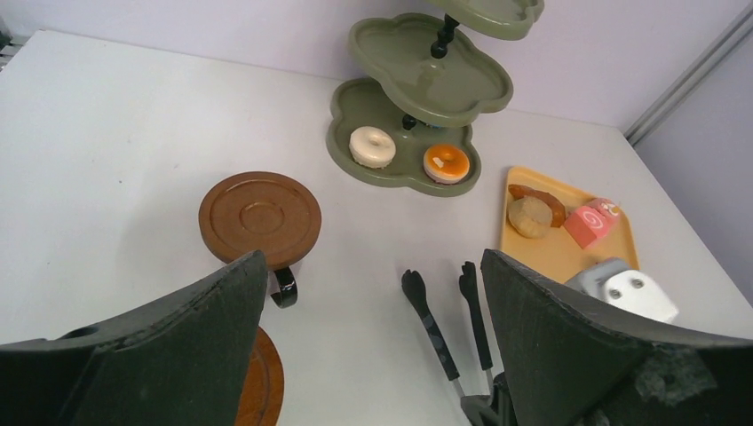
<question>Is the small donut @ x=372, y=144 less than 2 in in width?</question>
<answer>nope</answer>
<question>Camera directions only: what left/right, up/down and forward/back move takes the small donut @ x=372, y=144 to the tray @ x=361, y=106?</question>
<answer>0.8 in left / 3.1 in up / 3.4 in forward</answer>
